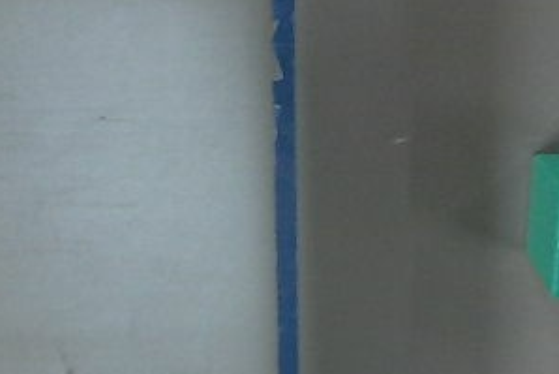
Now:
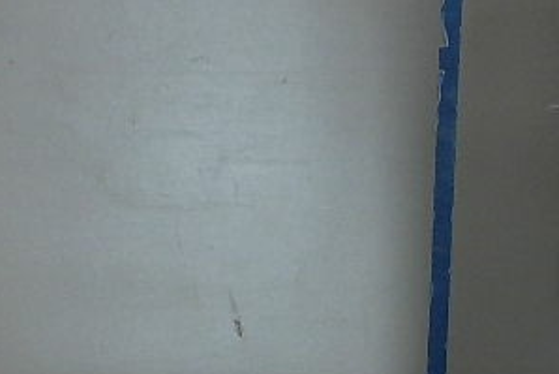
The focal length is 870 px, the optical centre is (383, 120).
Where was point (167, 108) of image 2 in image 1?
out of view
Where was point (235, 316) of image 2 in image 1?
[65, 368]
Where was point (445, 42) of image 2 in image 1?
[279, 74]
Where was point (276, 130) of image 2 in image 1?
[97, 172]
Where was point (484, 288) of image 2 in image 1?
[333, 330]
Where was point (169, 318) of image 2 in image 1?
out of view
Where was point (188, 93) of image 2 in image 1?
out of view
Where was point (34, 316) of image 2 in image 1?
out of view
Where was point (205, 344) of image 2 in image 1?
out of view
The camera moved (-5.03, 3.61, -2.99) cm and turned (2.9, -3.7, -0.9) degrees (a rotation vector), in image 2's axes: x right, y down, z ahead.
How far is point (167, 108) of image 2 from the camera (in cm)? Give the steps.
Match in image 1: out of view, so can't triangulate
Depth ≈ 41.9 cm
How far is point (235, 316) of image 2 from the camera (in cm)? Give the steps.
Match in image 1: (65, 368)
Lens distortion: small
Corrected for the turn = (65, 368) rotated by (-2.9, 3.7, 0.9) degrees = (119, 406)
Shift in x = 119 − 235 = -116 px
Pixels from centre = 119 − 383 = -264 px
Depth = (focal length × move right − pixels from centre × move ahead) / shift = (870 × (-5.03) − (-264) × (-2.99)) / (-116) = (-4376.1 − 789.36) / (-116) = -5165.46 / (-116) = 44.5 cm
